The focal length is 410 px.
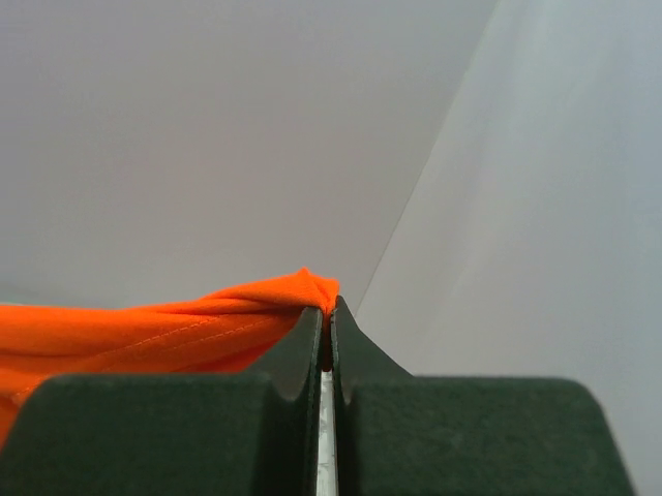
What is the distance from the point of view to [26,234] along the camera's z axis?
710mm

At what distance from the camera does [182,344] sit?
0.421 feet

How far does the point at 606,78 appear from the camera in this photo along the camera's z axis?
366 millimetres

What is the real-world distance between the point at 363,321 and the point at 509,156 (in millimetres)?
443

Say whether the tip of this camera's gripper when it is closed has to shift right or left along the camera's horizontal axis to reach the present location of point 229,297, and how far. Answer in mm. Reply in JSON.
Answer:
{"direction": "left", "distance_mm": 31}

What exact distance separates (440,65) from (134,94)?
460 mm

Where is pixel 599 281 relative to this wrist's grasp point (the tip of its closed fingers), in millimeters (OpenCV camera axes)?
(217, 4, 174)

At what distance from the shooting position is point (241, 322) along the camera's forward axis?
12.9cm

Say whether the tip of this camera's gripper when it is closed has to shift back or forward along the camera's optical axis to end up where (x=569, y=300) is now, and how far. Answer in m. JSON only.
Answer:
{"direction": "forward", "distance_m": 0.197}

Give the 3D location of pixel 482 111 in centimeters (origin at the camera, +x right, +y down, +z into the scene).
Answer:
(20.9, -19.6, 55.9)

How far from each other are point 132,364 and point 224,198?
1.947 ft

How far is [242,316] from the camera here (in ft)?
0.426

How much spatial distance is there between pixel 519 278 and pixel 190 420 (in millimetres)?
428

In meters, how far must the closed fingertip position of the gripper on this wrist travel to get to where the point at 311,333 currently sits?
0.045

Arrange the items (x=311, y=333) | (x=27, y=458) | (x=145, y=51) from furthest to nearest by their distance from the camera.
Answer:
(x=145, y=51)
(x=311, y=333)
(x=27, y=458)

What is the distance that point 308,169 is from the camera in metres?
0.678

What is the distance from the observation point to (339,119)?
64.1cm

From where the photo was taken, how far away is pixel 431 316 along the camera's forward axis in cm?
55.5

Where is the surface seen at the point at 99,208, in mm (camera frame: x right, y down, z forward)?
(-395, -76, 689)

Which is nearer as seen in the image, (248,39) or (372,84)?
(248,39)

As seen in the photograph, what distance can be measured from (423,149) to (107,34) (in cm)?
49.8

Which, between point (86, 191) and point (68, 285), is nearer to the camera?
point (86, 191)

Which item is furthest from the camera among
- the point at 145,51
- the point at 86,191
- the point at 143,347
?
the point at 86,191

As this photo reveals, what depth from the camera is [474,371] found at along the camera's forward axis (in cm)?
44.4

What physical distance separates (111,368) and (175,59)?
57.0 cm

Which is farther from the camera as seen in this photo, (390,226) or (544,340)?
(390,226)

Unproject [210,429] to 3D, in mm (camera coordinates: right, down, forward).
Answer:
(-9, 14, 31)
